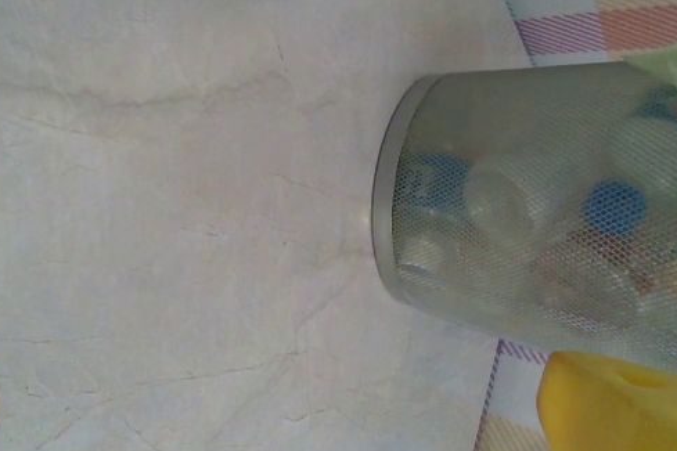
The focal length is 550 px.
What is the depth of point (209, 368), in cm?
30.9
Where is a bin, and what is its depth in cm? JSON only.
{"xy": [519, 204], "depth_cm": 35.7}
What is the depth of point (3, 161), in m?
0.209
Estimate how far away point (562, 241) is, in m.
0.338
